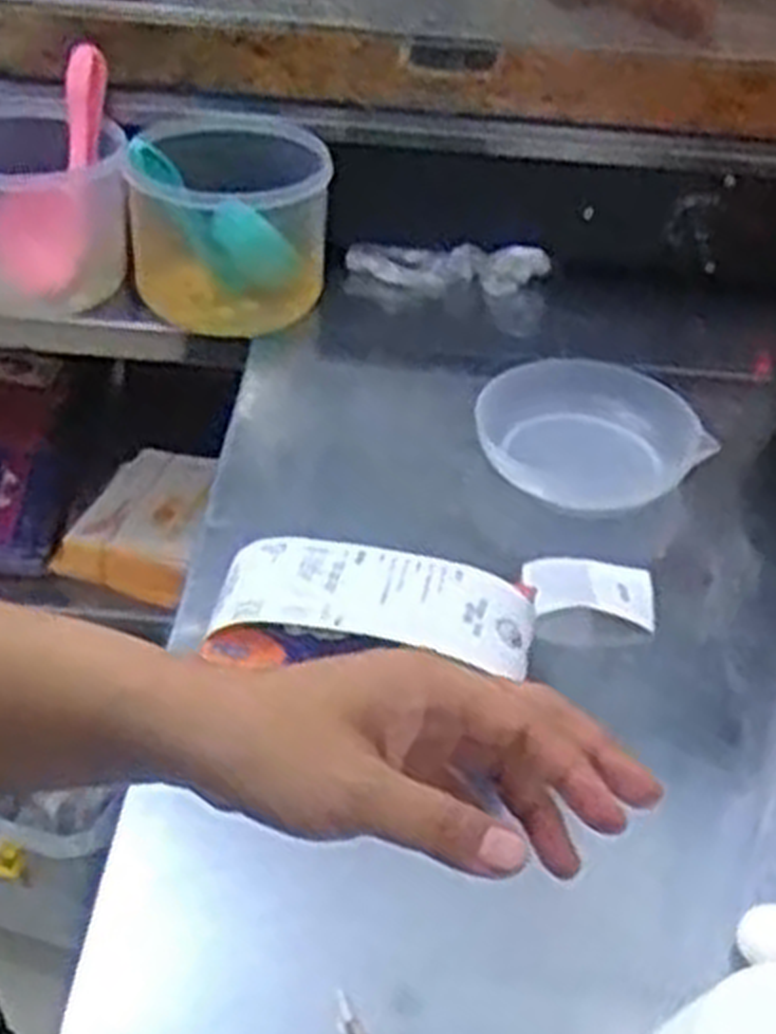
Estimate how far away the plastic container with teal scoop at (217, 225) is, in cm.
115.6
